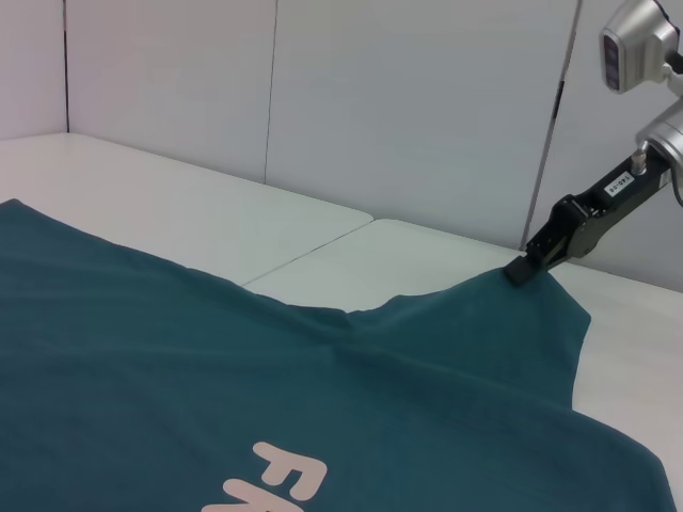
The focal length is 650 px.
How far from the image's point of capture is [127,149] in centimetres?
105.3

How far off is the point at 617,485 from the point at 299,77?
26.32 inches

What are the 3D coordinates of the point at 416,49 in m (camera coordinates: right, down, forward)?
(0.102, -0.261, 0.807)

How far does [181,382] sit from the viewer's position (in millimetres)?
443

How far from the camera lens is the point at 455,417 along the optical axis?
43.8 cm

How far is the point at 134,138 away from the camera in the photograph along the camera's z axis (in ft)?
3.476

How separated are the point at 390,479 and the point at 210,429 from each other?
0.369 ft

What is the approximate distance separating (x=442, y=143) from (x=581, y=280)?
9.37 inches

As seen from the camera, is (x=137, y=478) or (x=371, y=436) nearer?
(x=137, y=478)

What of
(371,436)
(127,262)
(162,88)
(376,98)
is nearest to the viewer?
(371,436)

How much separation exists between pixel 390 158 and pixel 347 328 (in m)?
0.383

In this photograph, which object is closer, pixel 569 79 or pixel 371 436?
pixel 371 436

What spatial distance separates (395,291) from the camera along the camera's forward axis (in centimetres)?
64.5

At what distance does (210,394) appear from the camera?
435 millimetres

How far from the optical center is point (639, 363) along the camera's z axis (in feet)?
1.852

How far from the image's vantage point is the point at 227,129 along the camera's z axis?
97.3cm

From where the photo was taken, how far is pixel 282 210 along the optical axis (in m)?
0.853

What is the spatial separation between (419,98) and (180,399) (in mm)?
537

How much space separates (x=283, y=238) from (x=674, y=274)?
17.68 inches

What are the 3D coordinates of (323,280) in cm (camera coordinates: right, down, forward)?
(-1.0, 2.0, 65.0)

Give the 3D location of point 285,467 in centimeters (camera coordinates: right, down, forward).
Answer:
(-2.8, 11.9, 37.5)

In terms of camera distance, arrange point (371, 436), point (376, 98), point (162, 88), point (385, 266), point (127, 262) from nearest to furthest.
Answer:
point (371, 436), point (127, 262), point (385, 266), point (376, 98), point (162, 88)
